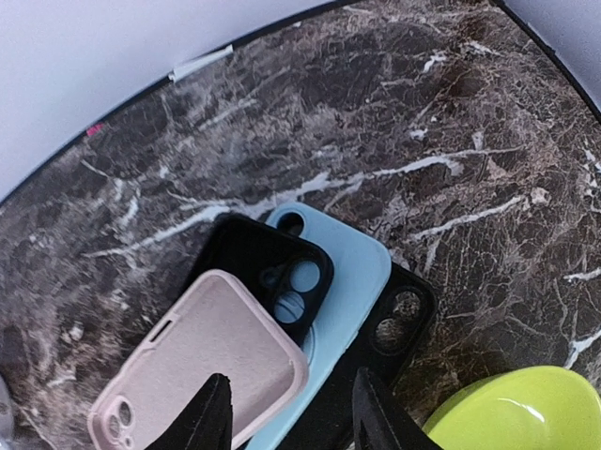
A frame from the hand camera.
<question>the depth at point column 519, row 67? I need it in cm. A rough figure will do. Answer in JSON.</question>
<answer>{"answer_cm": 19}</answer>
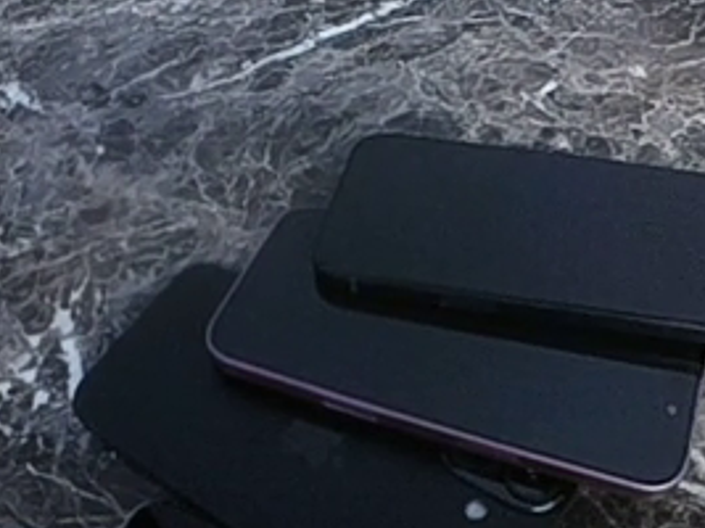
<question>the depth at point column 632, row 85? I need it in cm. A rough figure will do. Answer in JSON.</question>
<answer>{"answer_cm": 33}</answer>
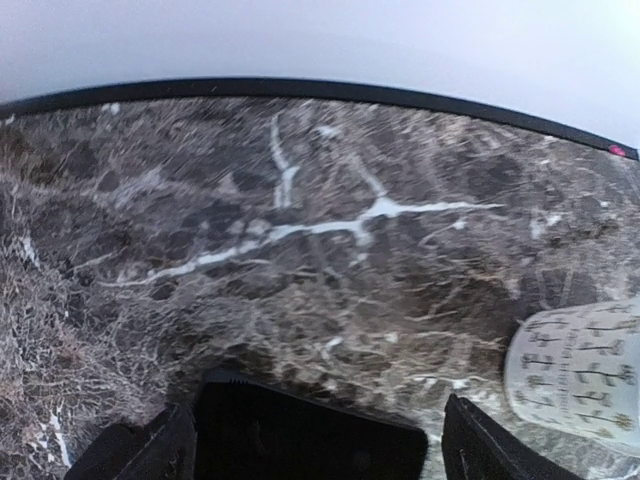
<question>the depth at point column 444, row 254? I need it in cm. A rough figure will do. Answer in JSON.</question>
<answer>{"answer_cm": 22}</answer>
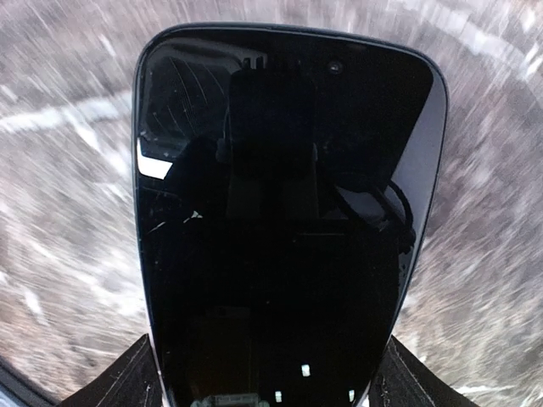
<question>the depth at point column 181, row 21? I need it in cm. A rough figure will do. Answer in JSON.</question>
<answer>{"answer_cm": 14}</answer>
